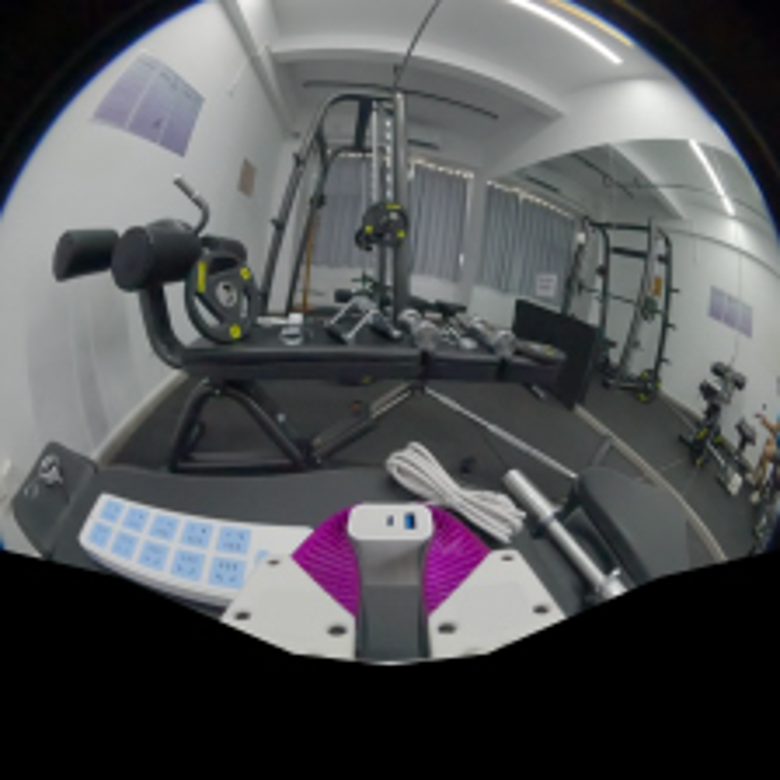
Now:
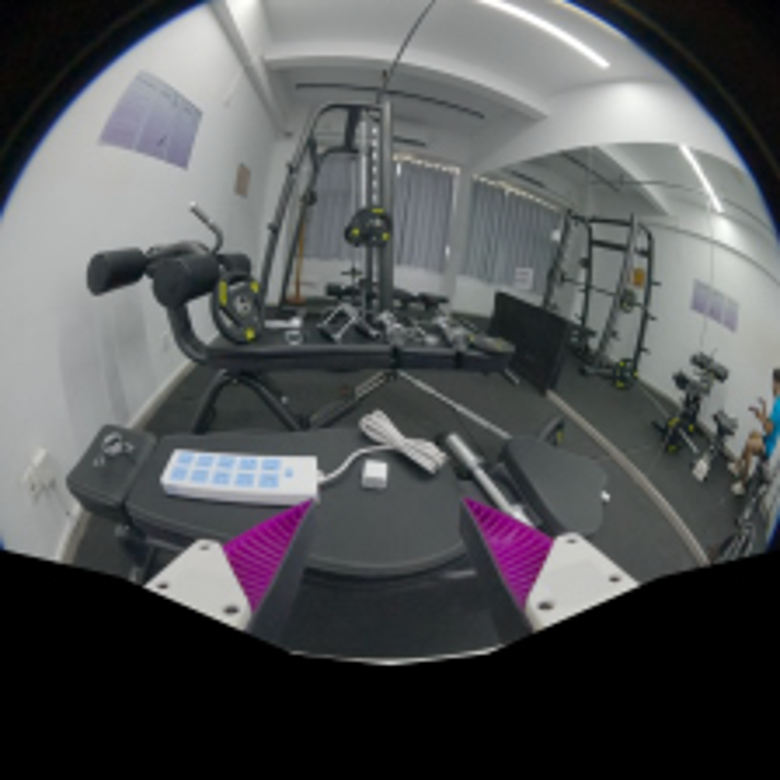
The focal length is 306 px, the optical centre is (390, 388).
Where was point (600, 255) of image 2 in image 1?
[618, 263]
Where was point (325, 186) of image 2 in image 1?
[335, 189]
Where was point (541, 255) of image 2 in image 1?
[556, 265]
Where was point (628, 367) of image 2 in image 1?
[650, 378]
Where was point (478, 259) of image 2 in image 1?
[493, 269]
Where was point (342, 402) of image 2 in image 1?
[355, 422]
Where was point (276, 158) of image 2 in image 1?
[283, 157]
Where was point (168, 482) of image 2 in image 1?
[87, 544]
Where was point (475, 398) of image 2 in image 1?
[501, 415]
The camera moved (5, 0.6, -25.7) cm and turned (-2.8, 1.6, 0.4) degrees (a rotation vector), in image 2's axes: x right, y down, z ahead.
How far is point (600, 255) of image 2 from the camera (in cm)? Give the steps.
In image 1: (618, 263)
Lens distortion: too large to triangulate
Depth ≈ 382.3 cm
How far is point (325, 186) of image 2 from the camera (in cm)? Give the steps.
In image 1: (335, 189)
Lens distortion: too large to triangulate
Depth ≈ 372.7 cm
